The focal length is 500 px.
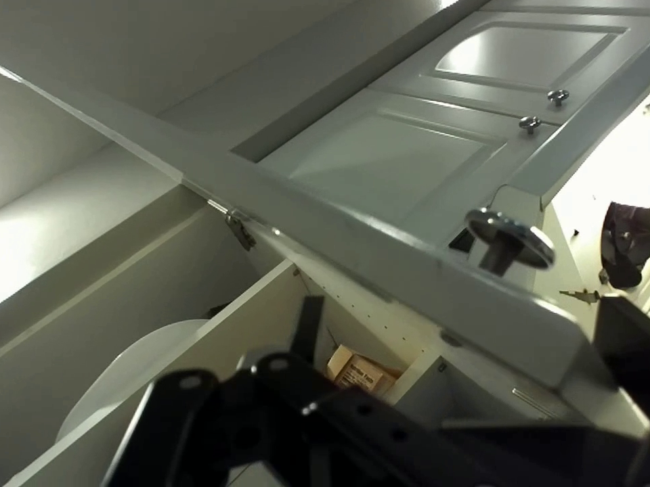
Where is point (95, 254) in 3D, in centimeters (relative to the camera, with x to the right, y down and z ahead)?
(-36.6, 1.8, 83.8)

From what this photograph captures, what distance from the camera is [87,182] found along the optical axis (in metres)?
1.009

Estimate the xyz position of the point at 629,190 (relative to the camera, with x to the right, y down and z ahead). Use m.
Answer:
(0.407, -0.071, 0.632)

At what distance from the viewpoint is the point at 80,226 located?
0.882 m

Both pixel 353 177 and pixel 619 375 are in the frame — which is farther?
pixel 353 177

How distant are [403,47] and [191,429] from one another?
42.99 inches

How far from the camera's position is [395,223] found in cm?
66.5

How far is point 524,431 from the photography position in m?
0.091

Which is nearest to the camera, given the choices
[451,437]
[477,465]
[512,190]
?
[477,465]

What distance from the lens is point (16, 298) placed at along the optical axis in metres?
0.790

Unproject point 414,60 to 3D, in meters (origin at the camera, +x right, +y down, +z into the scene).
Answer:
(0.191, -0.389, 1.043)

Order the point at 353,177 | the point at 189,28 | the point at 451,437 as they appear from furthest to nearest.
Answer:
the point at 189,28
the point at 353,177
the point at 451,437

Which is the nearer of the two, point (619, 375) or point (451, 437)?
point (451, 437)

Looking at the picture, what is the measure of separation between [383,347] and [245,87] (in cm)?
71.3

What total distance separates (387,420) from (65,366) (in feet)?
2.860

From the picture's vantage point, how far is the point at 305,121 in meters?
0.985

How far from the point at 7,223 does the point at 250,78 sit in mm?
566

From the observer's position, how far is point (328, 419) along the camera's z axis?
0.292ft

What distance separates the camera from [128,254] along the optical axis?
2.849ft

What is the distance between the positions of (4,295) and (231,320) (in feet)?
1.182

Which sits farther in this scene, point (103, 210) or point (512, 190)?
point (103, 210)

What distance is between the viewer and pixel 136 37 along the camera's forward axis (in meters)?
1.078

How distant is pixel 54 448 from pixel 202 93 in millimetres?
822
